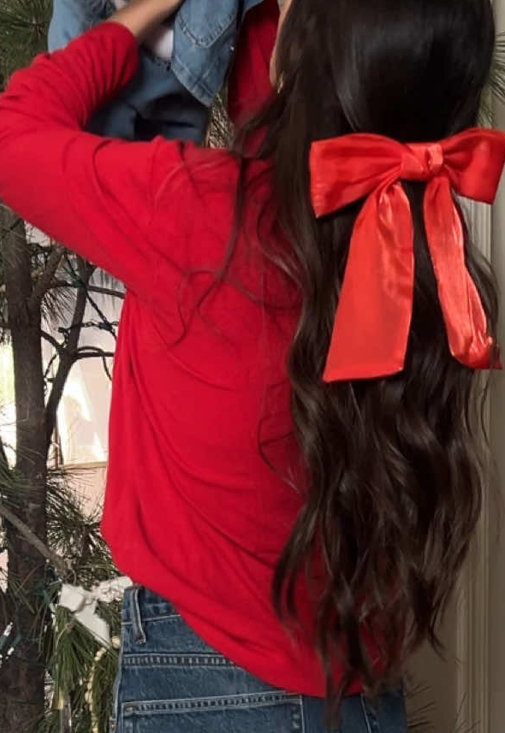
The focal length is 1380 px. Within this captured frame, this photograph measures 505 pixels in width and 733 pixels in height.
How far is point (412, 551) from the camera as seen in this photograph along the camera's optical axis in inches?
42.7

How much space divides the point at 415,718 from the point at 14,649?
0.66 metres

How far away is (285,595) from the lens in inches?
41.6

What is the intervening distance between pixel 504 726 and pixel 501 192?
0.79 m

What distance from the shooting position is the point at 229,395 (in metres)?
1.04

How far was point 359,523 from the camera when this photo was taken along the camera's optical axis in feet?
3.46

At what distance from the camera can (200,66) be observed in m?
1.15

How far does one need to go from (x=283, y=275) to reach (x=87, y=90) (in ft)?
0.67

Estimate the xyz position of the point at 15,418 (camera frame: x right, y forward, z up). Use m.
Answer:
(-0.25, 1.50, -0.06)

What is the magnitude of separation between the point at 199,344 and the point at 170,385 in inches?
1.7

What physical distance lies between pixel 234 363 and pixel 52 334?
0.75m

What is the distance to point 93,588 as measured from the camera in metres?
1.37

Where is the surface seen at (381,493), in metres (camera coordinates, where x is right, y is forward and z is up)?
(0.10, 1.05, -0.10)

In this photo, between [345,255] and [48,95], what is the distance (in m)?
0.25

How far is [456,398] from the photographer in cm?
109

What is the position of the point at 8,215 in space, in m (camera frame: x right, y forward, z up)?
(-0.24, 1.37, 0.15)

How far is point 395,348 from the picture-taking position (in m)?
1.00

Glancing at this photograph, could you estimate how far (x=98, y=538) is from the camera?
1.44 metres
